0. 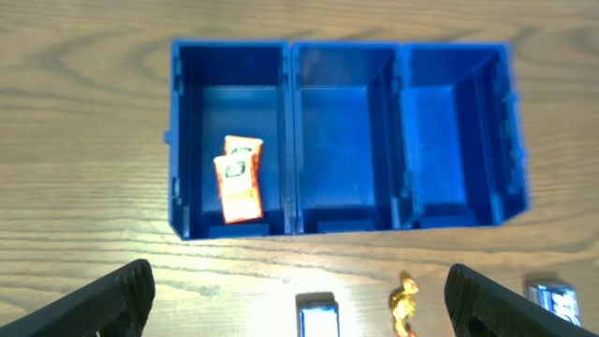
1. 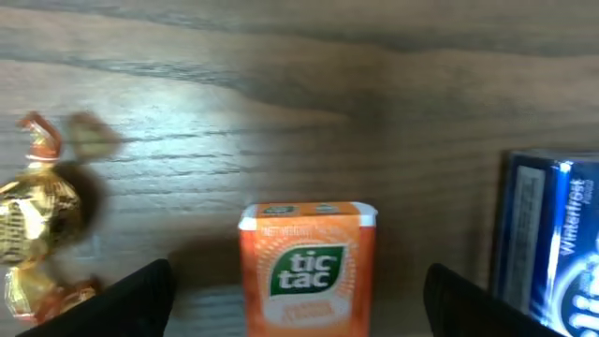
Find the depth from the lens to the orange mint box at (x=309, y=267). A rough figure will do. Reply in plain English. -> 0.08 m or so.
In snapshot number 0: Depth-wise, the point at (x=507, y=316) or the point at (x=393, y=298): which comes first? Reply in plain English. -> The point at (x=507, y=316) is nearer.
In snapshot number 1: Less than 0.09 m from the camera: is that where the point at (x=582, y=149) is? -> No.
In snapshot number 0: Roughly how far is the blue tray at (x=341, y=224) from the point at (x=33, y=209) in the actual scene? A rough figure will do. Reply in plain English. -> approx 0.30 m
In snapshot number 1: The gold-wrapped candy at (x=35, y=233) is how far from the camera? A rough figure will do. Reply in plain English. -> I'd say 0.08 m.
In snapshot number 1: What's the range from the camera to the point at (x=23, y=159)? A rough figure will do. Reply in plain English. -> About 0.09 m from the camera.
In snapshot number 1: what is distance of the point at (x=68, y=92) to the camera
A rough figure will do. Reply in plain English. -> 0.09 m from the camera.
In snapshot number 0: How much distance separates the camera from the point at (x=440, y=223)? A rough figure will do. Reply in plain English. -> 0.30 m from the camera.
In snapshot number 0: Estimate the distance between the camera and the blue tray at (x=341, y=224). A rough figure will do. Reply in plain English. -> Roughly 0.29 m from the viewpoint.
